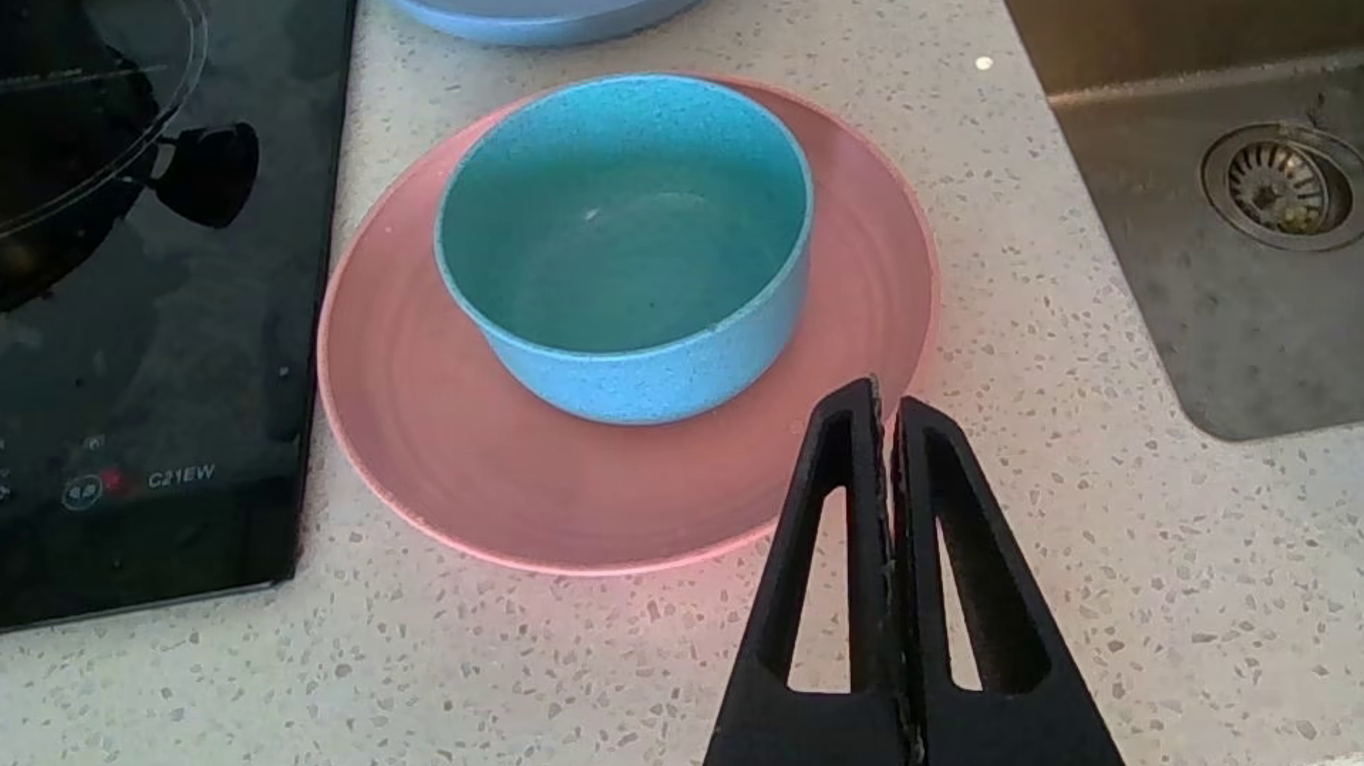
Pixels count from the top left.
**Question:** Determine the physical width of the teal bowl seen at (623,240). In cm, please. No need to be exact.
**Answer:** 12 cm

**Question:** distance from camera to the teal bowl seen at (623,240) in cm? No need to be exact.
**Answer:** 34 cm

